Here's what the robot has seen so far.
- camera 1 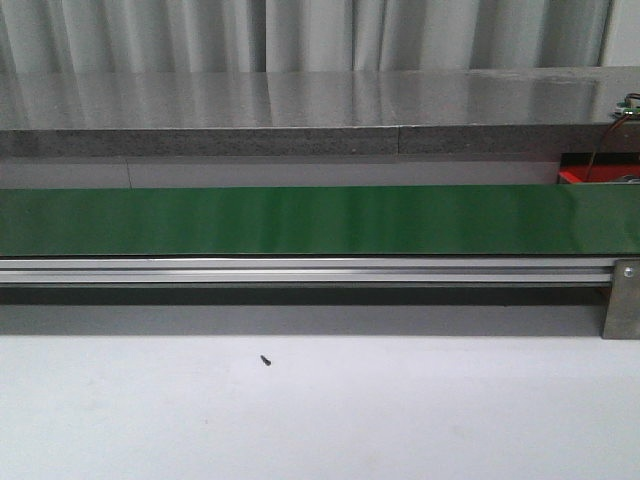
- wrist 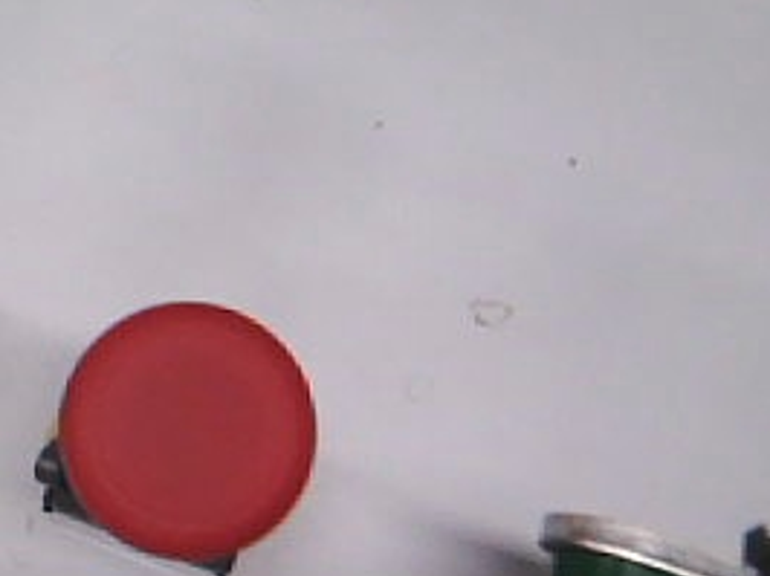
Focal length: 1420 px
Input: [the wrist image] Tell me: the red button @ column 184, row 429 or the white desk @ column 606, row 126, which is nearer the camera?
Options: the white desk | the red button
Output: the red button
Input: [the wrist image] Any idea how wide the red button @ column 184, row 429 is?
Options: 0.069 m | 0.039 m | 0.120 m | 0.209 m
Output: 0.039 m
